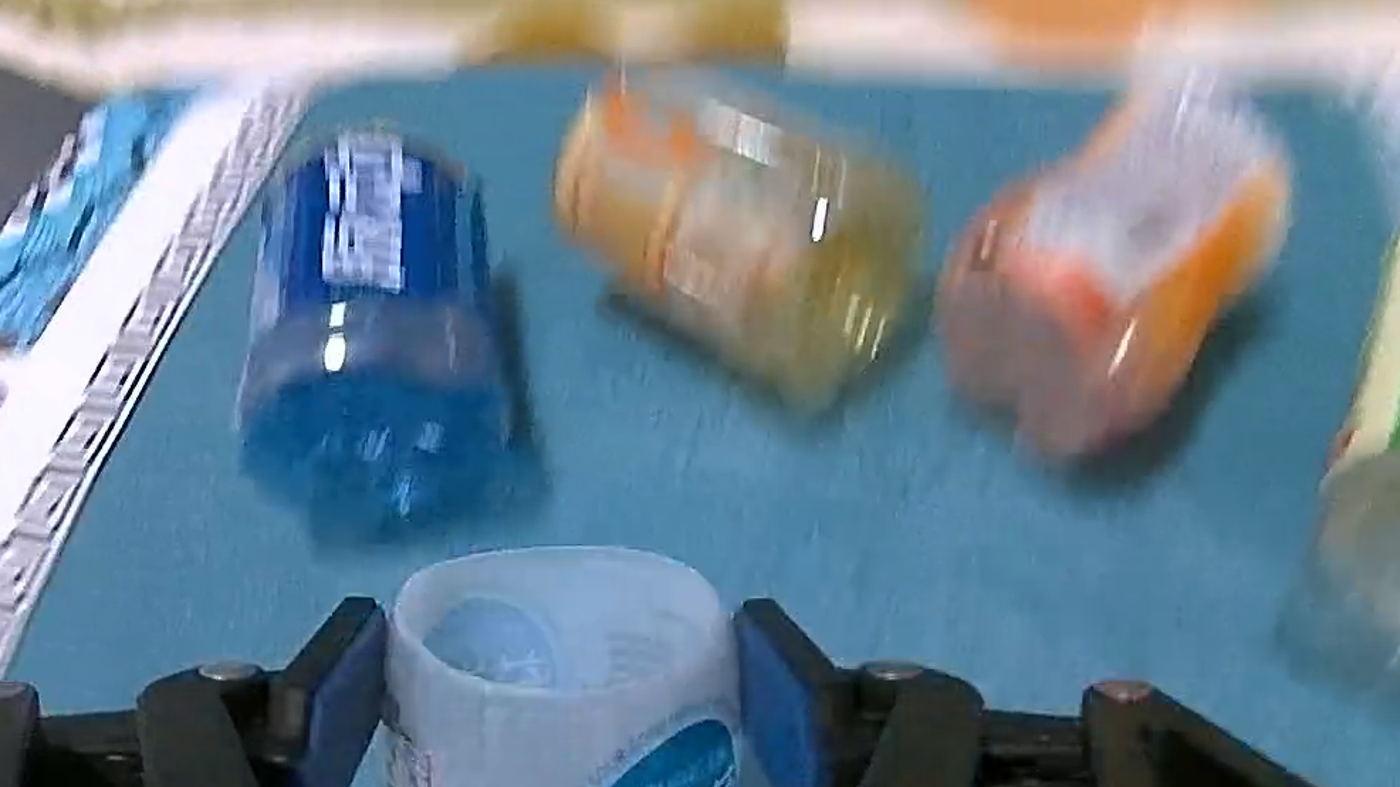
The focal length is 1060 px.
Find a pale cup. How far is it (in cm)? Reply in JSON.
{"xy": [568, 705], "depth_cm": 11.0}
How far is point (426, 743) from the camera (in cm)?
11.7
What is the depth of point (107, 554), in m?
0.285
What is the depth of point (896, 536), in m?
0.231
